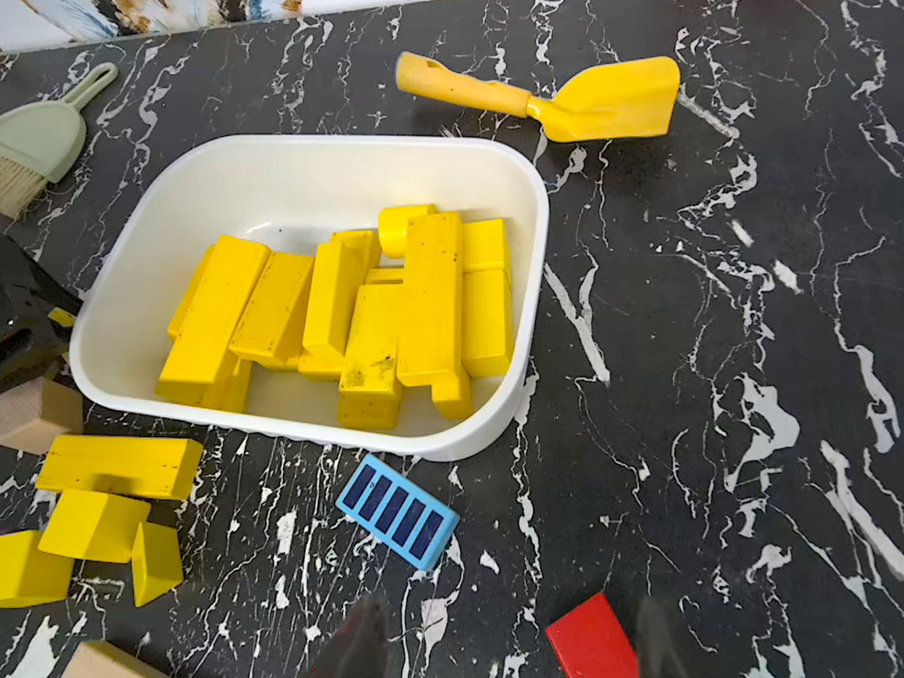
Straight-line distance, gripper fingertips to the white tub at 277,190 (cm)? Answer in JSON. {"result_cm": 32.1}
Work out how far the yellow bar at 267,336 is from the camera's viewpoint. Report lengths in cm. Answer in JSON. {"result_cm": 27.9}
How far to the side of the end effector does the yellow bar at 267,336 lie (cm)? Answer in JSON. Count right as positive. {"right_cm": -13.2}
